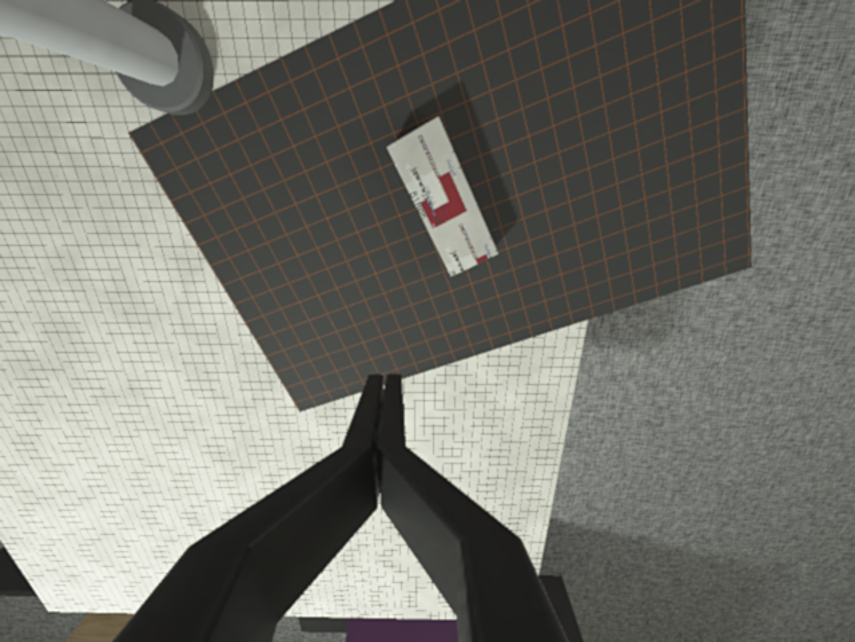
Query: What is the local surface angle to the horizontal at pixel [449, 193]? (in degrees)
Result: 0 deg.
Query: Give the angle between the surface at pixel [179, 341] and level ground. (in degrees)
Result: 0 deg.
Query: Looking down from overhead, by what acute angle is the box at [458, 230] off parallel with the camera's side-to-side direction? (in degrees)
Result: 63 deg.
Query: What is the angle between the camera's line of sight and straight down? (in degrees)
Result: 22 deg.
